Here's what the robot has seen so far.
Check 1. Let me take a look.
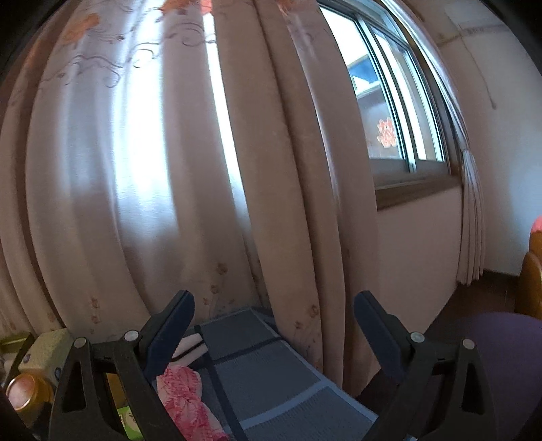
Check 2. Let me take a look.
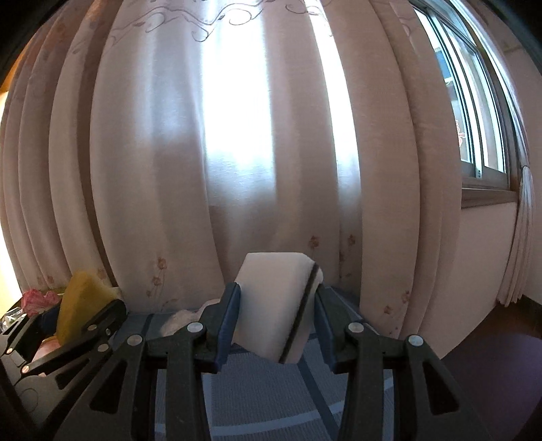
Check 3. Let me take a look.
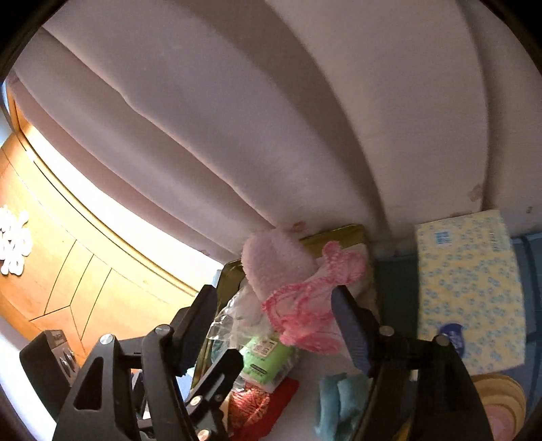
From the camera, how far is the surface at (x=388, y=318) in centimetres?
17.8 cm.
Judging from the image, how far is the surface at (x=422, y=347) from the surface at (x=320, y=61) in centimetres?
13.5 cm.
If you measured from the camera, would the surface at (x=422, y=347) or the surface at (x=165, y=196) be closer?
The surface at (x=422, y=347).
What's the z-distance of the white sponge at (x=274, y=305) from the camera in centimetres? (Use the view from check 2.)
9.7 cm.
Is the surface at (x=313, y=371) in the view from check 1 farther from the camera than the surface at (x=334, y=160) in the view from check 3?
Yes.
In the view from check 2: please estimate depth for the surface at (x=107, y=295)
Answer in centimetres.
24.5 cm.
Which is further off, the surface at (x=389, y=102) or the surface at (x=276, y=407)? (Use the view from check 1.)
The surface at (x=389, y=102).
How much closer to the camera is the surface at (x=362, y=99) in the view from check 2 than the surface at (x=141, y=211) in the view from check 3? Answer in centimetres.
3.1 cm.
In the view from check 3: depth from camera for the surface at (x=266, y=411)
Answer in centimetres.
16.5 cm.
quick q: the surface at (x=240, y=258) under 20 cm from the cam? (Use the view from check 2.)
No.
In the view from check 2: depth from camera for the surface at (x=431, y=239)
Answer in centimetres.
18.8 cm.
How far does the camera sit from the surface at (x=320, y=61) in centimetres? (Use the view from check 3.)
7.1 cm.
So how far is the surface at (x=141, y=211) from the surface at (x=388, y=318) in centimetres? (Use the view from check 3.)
29.8 cm.
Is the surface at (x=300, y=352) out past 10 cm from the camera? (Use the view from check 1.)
Yes.
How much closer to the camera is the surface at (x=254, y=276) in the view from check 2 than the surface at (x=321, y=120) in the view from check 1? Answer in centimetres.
14.7 cm.
